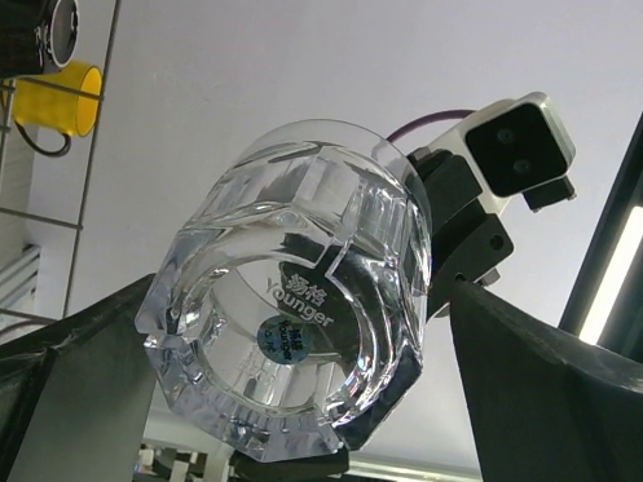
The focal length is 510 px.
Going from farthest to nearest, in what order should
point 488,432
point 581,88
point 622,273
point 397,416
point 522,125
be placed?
point 622,273 → point 397,416 → point 581,88 → point 522,125 → point 488,432

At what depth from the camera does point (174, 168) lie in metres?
0.79

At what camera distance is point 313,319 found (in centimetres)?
11.5

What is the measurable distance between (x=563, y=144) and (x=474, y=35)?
61.0cm

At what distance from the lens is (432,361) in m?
0.94

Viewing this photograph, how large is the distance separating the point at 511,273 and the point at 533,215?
0.11 meters

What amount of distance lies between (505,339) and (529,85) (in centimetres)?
81.3

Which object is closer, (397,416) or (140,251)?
(140,251)

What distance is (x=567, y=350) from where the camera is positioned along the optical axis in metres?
0.09

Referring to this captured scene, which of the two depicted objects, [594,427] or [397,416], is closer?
[594,427]

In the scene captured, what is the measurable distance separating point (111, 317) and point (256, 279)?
3.1 cm

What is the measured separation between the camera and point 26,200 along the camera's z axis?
70.8 centimetres

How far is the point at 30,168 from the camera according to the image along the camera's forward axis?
0.70 meters

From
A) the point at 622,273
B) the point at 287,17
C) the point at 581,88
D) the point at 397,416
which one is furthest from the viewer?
the point at 622,273

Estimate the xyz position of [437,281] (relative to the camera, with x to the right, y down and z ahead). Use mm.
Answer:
(53, 18, 233)

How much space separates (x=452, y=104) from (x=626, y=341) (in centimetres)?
203.1

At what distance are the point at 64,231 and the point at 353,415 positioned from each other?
0.80 meters

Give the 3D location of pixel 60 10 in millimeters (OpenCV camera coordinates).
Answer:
(-155, -136, 291)

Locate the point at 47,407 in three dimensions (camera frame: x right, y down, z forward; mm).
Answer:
(-43, 26, 80)

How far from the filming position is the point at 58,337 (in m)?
0.09

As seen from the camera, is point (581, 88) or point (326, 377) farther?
point (581, 88)

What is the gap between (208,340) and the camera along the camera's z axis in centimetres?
12.1

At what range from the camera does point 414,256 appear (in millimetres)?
138
